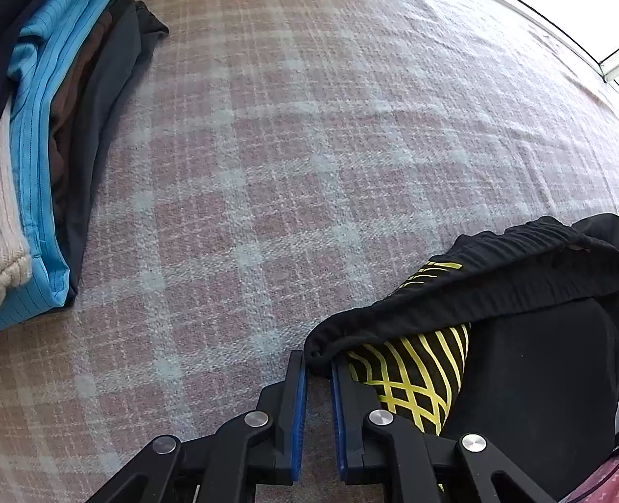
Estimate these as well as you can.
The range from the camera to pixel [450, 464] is 5.6 cm.
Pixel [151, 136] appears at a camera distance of 16.4 cm.
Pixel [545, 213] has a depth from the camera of 21.5 cm.
